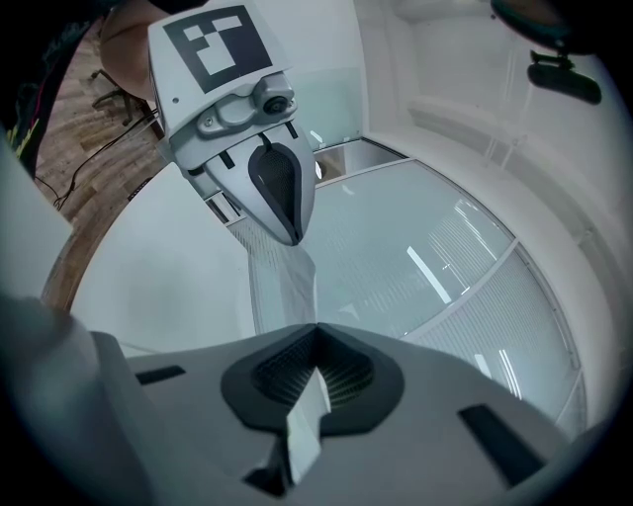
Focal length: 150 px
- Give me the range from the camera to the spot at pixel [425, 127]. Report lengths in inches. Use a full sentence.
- Measured from the camera, the spot at pixel [425, 127] is 56.0 inches away.
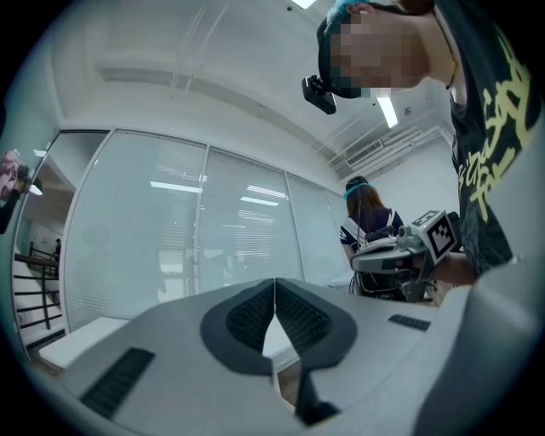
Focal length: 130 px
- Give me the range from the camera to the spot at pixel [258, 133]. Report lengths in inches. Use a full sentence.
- Measured from the camera, the spot at pixel [258, 133] is 78.6 inches away.
